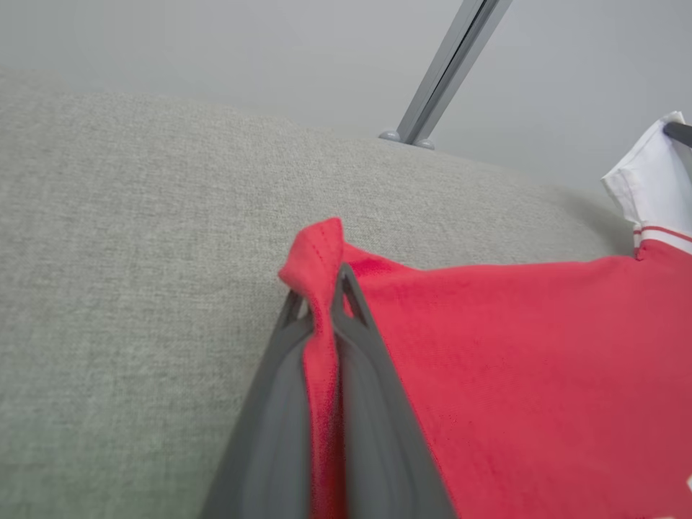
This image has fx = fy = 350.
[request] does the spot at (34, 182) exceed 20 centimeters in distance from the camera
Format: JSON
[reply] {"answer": false}
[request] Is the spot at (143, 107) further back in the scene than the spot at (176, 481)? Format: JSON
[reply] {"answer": true}
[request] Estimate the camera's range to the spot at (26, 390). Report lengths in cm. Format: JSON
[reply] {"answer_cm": 8.7}
